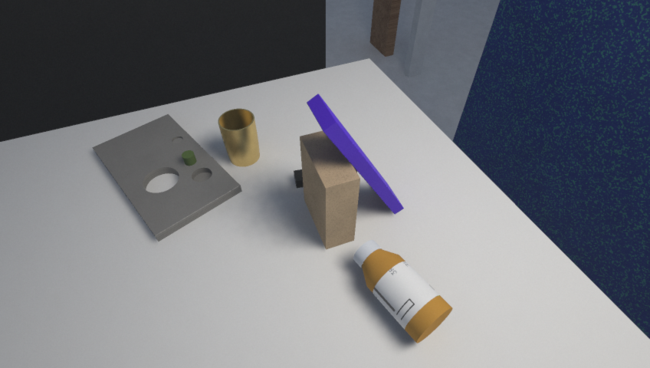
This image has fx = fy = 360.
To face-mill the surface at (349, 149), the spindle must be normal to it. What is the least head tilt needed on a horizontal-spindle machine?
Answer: 0°
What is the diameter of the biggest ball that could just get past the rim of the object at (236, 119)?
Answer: 4.4 cm
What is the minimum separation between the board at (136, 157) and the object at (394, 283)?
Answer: 18.1 cm
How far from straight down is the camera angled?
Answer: 42°
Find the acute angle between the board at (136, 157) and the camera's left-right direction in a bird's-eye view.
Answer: 48°
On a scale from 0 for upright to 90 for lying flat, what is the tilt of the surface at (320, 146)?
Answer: 90°
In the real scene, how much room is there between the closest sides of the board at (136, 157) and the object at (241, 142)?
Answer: 1.8 cm
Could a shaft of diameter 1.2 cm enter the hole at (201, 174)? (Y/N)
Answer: Y
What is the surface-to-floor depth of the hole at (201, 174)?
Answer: 0.9 cm
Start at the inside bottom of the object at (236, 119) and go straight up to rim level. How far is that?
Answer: 6.3 cm
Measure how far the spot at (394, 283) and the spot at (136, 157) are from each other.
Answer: 38.9 cm
